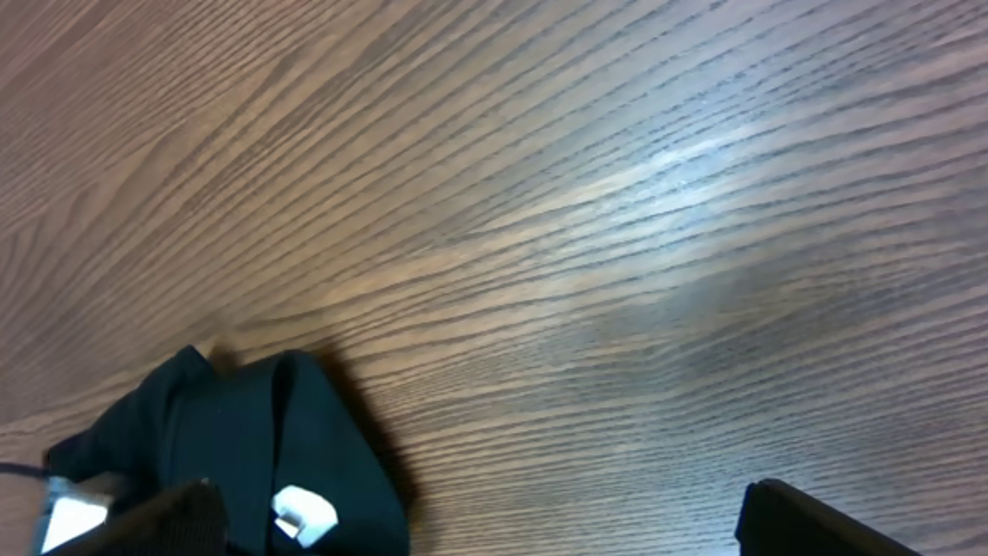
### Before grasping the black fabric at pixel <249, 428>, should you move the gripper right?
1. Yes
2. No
2

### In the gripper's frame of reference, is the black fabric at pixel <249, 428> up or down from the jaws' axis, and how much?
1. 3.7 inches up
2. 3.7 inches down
2

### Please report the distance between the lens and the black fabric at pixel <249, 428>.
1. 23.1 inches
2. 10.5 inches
2

